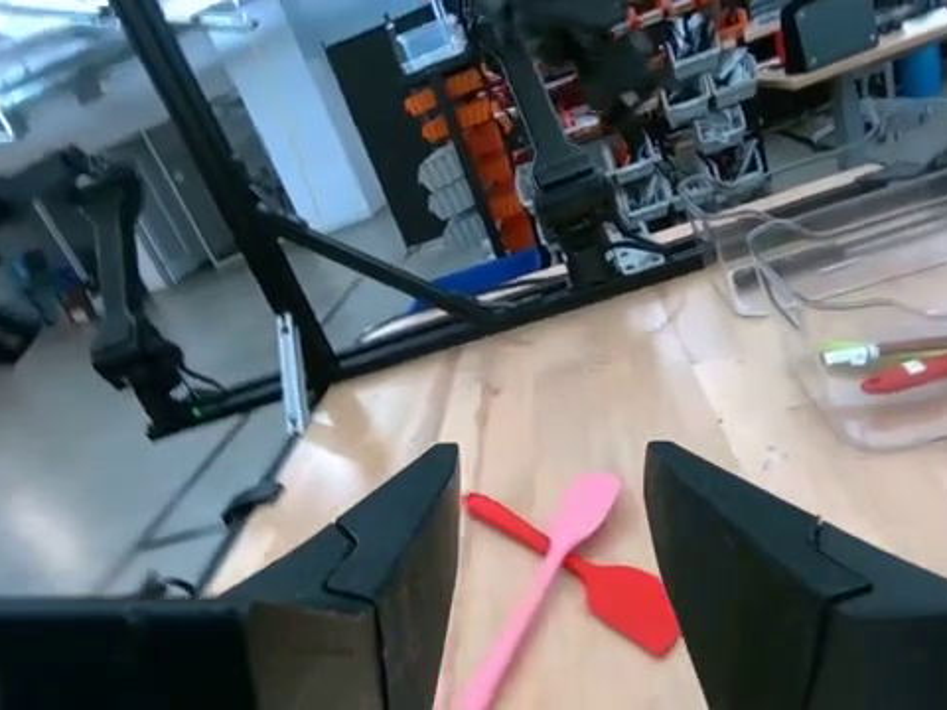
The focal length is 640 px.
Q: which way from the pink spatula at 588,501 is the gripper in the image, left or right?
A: Left.
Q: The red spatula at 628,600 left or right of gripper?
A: Right.
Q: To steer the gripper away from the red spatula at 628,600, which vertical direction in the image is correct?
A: Up.
